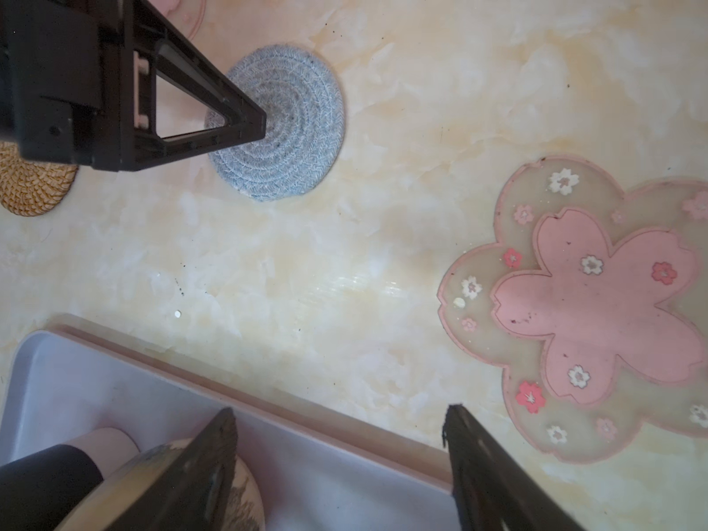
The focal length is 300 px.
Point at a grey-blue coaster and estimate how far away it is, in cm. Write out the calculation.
Position in the image: (278, 167)
Endpoints: (264, 201), (297, 48)
Apparent size = sqrt((297 - 264)^2 + (201 - 48)^2) = 157 px
Physical size ≈ 10.6 cm
Distance from the camera = focal length * physical size / apparent size = 300 * 10.6 / 157 = 20.3 cm
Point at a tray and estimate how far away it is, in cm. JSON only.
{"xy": [78, 388], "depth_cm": 24.3}
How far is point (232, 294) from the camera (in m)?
0.217
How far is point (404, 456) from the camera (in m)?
0.182
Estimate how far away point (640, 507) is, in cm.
15.2
